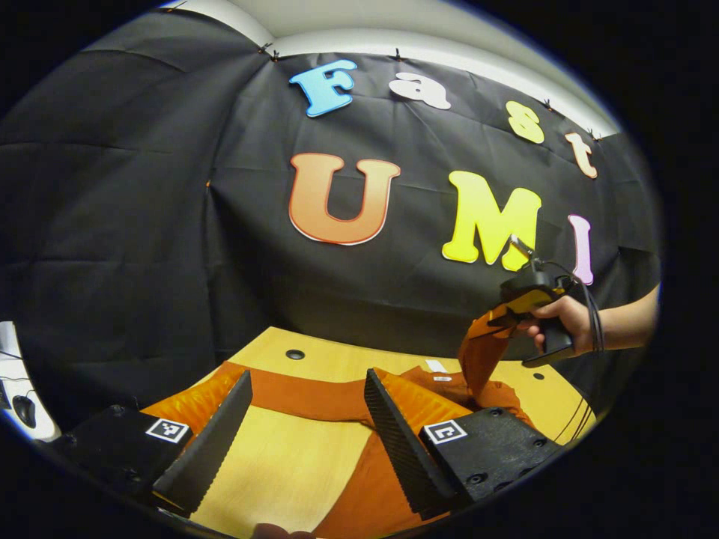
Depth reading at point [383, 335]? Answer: 27.6 in
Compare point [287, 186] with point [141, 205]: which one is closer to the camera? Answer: Point [141, 205]
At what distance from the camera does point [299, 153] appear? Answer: 25.0 in
